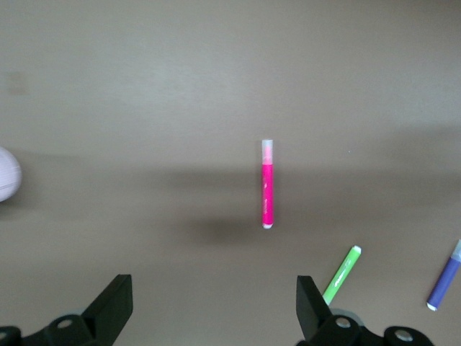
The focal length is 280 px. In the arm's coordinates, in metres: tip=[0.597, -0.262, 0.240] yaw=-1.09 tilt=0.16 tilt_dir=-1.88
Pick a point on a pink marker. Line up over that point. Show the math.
Pink marker: pixel (268, 167)
Spot straight below the gripper: (205, 185)
Error right in the image: about 0.092 m
Error up in the image: about 0.023 m
Image right, in the arm's axes = (cos(yaw), sin(yaw)) = (cos(-1.09), sin(-1.09)) = (0.462, -0.887)
Image up, in the arm's axes = (-sin(yaw), cos(yaw)) = (0.887, 0.462)
Move = error right * image right + error up * image up = 0.092 * (0.462, -0.887) + 0.023 * (0.887, 0.462) = (0.063, -0.071) m
Target = tip + move = (0.597, -0.262) + (0.063, -0.071) = (0.660, -0.333) m
Length of the move = sqrt(0.063^2 + (-0.071)^2) = 0.095 m
Lined up to begin with (within 0.02 m)? 0.095 >= 0.02, so no
